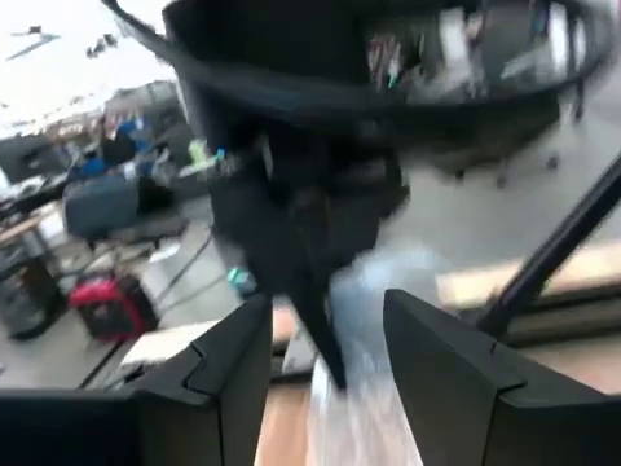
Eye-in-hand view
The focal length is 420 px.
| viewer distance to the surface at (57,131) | 3.988 m |
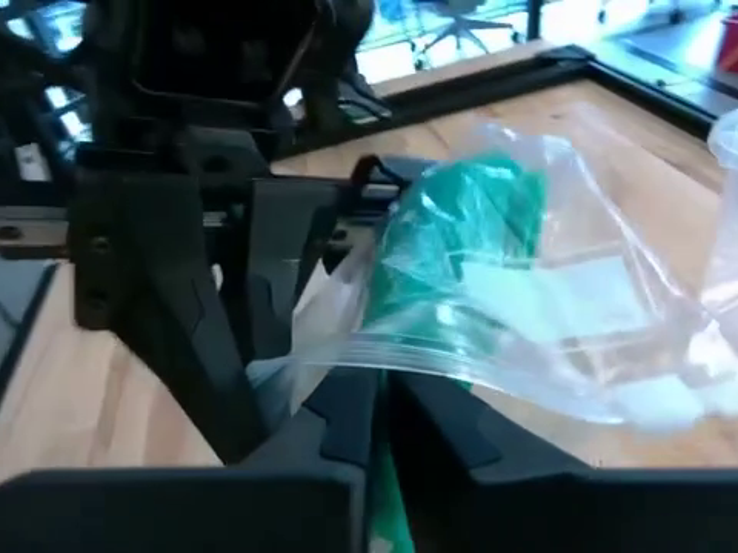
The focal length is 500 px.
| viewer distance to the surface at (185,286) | 0.115 m |
